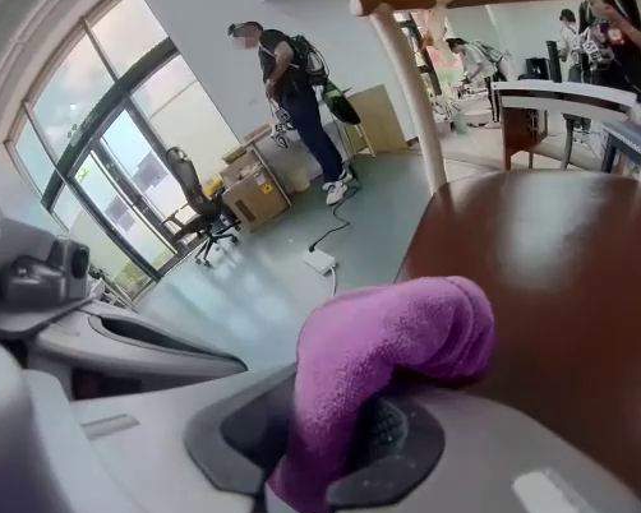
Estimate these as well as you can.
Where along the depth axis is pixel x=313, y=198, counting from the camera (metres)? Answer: 1.771 metres.
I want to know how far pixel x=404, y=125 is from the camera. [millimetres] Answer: 2378 millimetres.
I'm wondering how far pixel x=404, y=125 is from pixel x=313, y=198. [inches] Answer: 75.6 inches.
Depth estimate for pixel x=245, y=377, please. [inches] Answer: 2.8 inches.
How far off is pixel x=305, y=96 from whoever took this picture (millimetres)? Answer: 1190 millimetres.
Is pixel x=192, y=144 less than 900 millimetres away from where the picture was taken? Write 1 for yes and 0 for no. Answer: 0
